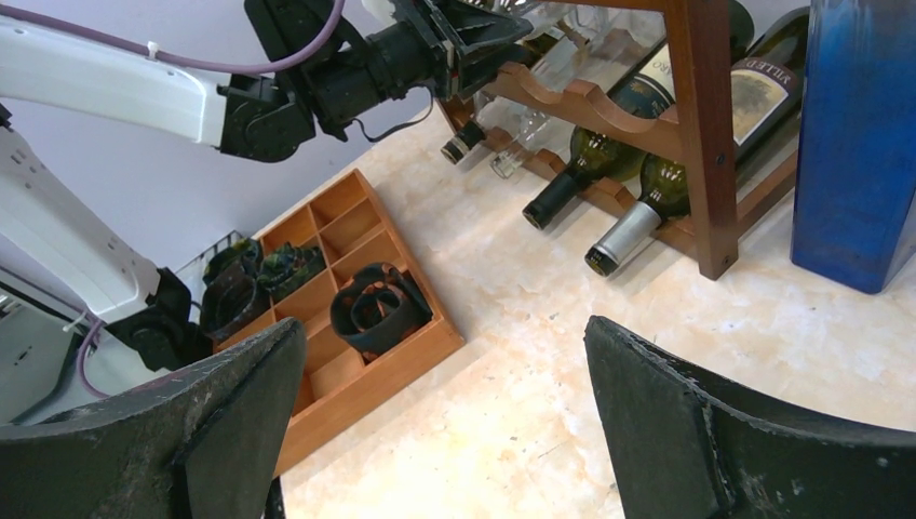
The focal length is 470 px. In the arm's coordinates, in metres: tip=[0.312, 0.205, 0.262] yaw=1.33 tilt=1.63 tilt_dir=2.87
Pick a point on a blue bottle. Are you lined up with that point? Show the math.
Blue bottle: at (853, 226)
Spot straight below the gripper: below the picture
Offset right in the picture ≈ 0.205 m
Offset up in the picture ≈ 0.132 m
Picture right, in the arm's axes = (cos(yaw), sin(yaw)) = (cos(1.33), sin(1.33)) = (0.238, 0.971)
Picture up, in the arm's axes = (-sin(yaw), cos(yaw)) = (-0.971, 0.238)
Move = offset right × picture right + offset up × picture up = 0.205 × (0.238, 0.971) + 0.132 × (-0.971, 0.238) = (-0.079, 0.230) m
Target = tip + move = (0.312, 0.205) + (-0.079, 0.230) = (0.233, 0.435) m
Distance to move = √((-0.079)² + 0.230²) = 0.243 m
Lined up (within 0.02 m)? 0.243 ≥ 0.02, so no
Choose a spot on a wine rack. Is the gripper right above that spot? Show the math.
Wine rack: at (688, 135)
Spot straight below the gripper: below the picture
Offset right in the picture ≈ 0.123 m
Offset up in the picture ≈ 0.167 m
Picture right, in the arm's axes = (cos(yaw), sin(yaw)) = (cos(1.33), sin(1.33)) = (0.238, 0.971)
Picture up, in the arm's axes = (-sin(yaw), cos(yaw)) = (-0.971, 0.238)
Move = offset right × picture right + offset up × picture up = 0.123 × (0.238, 0.971) + 0.167 × (-0.971, 0.238) = (-0.133, 0.159) m
Target = tip + move = (0.312, 0.205) + (-0.133, 0.159) = (0.179, 0.364) m
Distance to move = √((-0.133)² + 0.159²) = 0.207 m
Lined up (within 0.02 m)? 0.207 ≥ 0.02, so no
